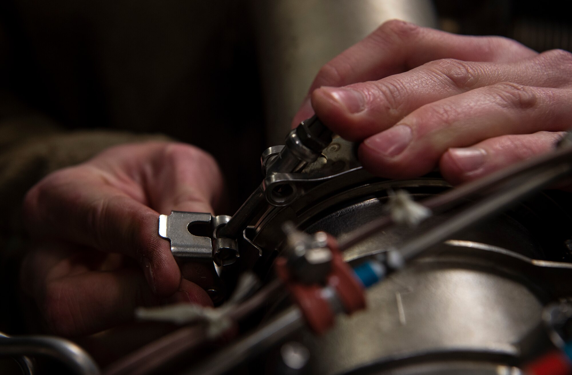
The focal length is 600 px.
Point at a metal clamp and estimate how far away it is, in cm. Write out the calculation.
Pixel: (198, 242)
Endpoints: (159, 221), (239, 255)
Size in pixels = sqrt((239 - 159)^2 + (255 - 221)^2) = 87 px
True size ≈ 3.1 cm
Distance from the camera = focal length * true size / size in pixels = 600 * 3.1 / 87 = 21.4 cm
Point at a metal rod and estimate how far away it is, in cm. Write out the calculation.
Pixel: (244, 214)
Endpoints: (224, 237), (263, 190)
Size in pixels = sqrt((263 - 224)^2 + (237 - 190)^2) = 61 px
True size ≈ 2.1 cm
Distance from the camera = focal length * true size / size in pixels = 600 * 2.1 / 61 = 20.7 cm
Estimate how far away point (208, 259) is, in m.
0.210
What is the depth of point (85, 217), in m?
0.245
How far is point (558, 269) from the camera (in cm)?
17.3
